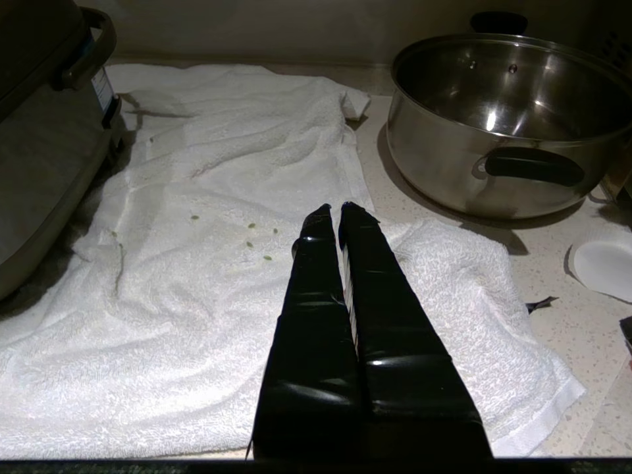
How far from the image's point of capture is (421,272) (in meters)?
0.302

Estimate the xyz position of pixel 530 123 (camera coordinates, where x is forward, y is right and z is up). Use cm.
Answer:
(52.1, 26.4, 13.9)

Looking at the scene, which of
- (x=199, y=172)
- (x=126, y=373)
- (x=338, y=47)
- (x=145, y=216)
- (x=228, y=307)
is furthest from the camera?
(x=338, y=47)

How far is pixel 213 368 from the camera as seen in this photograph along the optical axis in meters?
0.325

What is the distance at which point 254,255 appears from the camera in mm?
405

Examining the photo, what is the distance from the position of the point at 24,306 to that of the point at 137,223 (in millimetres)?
125

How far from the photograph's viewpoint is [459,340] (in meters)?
0.290

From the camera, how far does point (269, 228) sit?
0.427 m

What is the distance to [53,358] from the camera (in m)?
0.327

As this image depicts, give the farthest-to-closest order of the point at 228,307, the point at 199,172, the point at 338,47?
the point at 338,47 > the point at 199,172 > the point at 228,307

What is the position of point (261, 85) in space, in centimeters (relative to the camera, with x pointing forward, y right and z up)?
(61.5, -8.1, 22.1)

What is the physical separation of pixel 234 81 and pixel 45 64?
0.306 meters

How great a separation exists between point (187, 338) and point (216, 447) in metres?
0.093

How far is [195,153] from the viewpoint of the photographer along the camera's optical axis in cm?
50.7

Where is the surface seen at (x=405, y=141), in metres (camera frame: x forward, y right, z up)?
(0.443, 0.093, 0.100)

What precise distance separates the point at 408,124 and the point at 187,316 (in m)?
0.281

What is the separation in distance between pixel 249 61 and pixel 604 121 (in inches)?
19.60

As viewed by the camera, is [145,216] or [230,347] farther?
[145,216]

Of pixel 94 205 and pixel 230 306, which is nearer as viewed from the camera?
pixel 230 306

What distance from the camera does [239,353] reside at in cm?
33.4

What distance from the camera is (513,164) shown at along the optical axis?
0.332m

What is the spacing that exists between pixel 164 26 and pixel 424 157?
48.6 cm

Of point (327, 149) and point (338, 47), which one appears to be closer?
point (327, 149)
